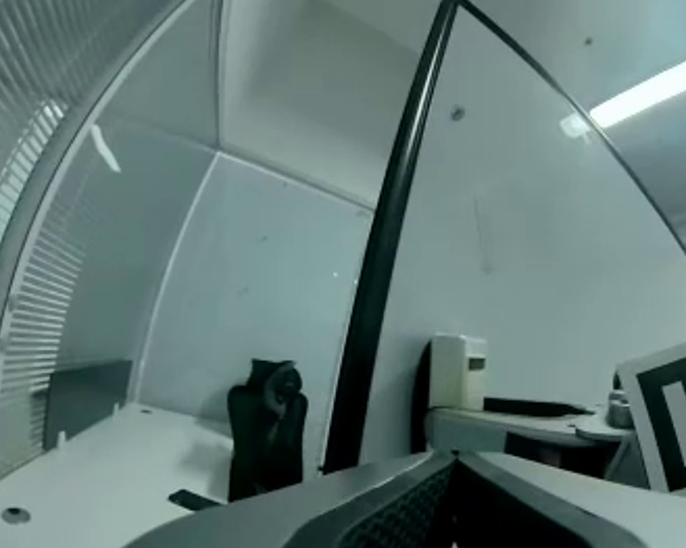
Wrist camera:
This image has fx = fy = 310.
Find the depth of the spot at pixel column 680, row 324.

45.8 cm

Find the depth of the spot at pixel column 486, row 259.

26.1 cm

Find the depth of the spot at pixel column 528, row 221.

29.1 cm

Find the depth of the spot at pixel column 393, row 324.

22.0 cm

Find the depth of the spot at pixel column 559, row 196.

32.3 cm

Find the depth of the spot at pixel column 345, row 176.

225.6 cm

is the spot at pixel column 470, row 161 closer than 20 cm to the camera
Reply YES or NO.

NO

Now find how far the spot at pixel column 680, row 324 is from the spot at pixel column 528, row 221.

63.8 cm

